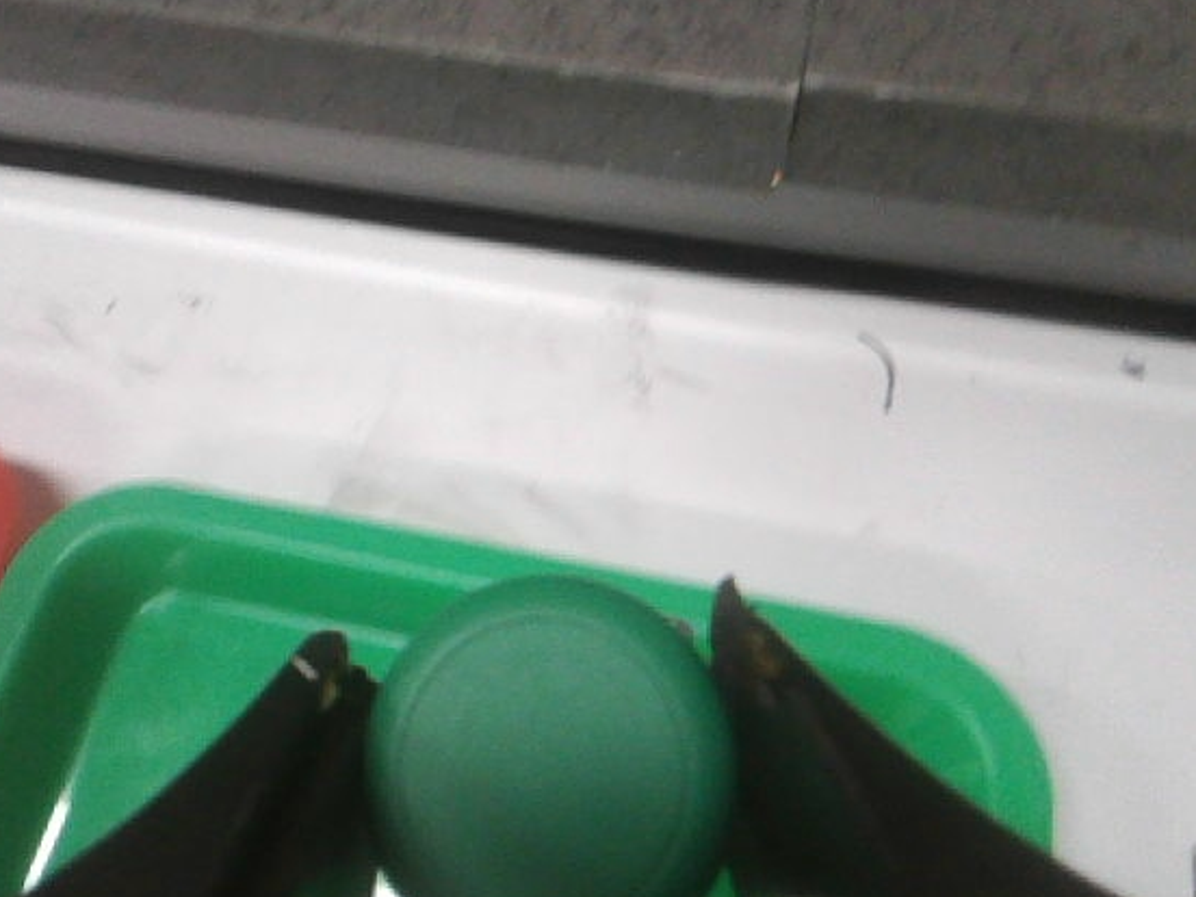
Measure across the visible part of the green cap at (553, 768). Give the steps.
True size ≈ 2.9 cm
Edge pixels: (369, 768), (733, 768)
Size in the image = 733 - 369 = 364 px
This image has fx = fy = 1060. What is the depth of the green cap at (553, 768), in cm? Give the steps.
Depth = focal length × true size / size in the image = 1060 × 2.9 / 364 = 8.4 cm
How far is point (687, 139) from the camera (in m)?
0.279
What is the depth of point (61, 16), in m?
0.295
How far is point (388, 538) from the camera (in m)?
0.274
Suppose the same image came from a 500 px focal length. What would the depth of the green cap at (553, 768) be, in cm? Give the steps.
Depth = focal length × true size / size in the image = 500 × 2.9 / 364 = 4.0 cm
